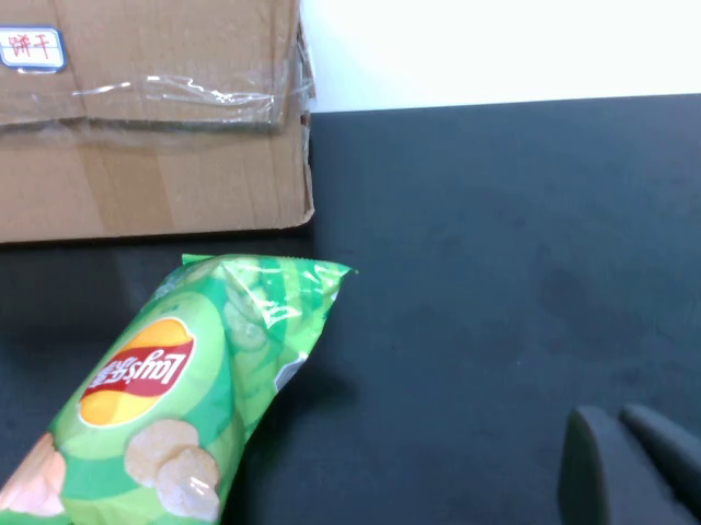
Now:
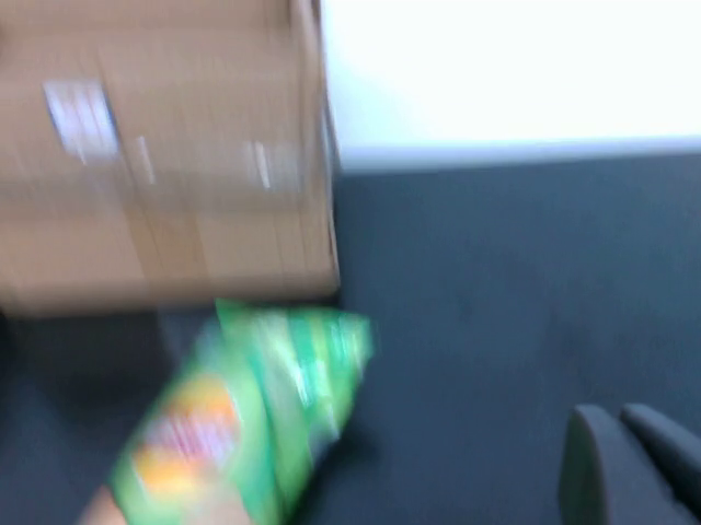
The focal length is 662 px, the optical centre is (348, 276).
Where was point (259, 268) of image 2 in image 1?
[225, 206]
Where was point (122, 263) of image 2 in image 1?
[74, 199]
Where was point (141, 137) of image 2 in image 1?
[89, 49]
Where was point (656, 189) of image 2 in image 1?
[649, 130]
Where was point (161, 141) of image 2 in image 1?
[111, 55]
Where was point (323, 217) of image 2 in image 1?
[294, 148]
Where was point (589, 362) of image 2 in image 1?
[580, 300]
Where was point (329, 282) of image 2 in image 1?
[301, 223]
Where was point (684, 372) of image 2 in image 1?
[680, 309]
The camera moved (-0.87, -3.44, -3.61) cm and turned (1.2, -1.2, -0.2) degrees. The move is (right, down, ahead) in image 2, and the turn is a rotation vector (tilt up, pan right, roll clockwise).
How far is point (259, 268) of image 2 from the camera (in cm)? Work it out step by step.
Same point in image 1: (225, 206)
Lens distortion: small
Without the rotation = (225, 206) rotated by (-1.2, 1.2, 0.2) degrees = (240, 220)
Shift in y = 220 - 268 = -48 px
Pixels from centre = 220 - 276 = -56 px
Depth = (focal length * move down - pixels from centre * move ahead) / shift = (662 * (-3.44) - (-56) * (-3.61)) / (-48) = (-2277.28 - 202.16) / (-48) = -2479.44 / (-48) = 51.7 cm
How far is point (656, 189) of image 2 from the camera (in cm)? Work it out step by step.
Same point in image 1: (649, 130)
Lens distortion: small
Without the rotation = (649, 130) rotated by (-1.2, 1.2, 0.2) degrees = (665, 144)
Shift in y = 144 - 189 = -45 px
Pixels from centre = 144 - 276 = -132 px
Depth = (focal length * move down - pixels from centre * move ahead) / shift = (662 * (-3.44) - (-132) * (-3.61)) / (-45) = (-2277.28 - 476.52) / (-45) = -2753.8 / (-45) = 61.2 cm
